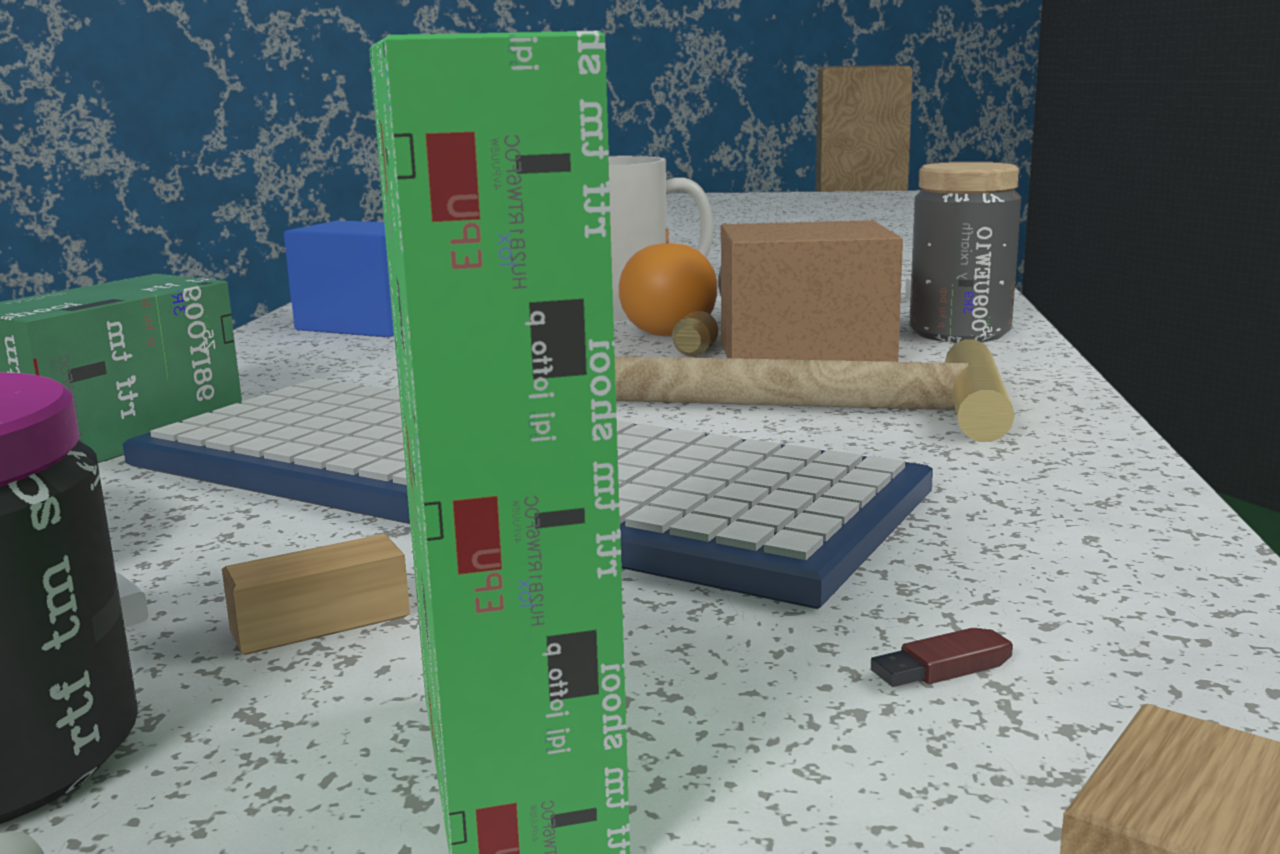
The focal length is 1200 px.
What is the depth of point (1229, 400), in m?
3.056
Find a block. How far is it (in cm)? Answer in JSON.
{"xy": [340, 278], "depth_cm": 84.9}
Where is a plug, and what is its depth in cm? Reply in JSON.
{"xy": [695, 333], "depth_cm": 75.8}
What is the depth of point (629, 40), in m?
2.848
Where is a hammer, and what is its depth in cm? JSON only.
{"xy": [831, 384], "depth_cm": 63.5}
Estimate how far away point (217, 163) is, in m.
2.493
